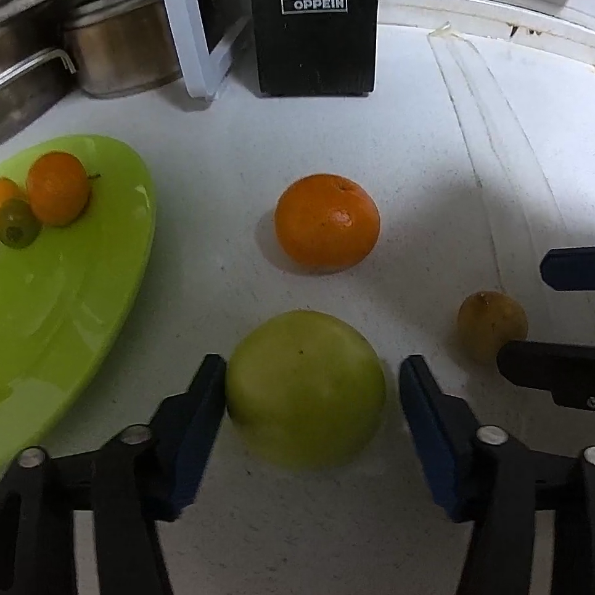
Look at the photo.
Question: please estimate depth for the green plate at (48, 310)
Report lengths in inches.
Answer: 5.9 in

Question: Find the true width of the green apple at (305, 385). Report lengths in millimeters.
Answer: 44 mm

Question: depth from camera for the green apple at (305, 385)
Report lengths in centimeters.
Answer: 9.1 cm

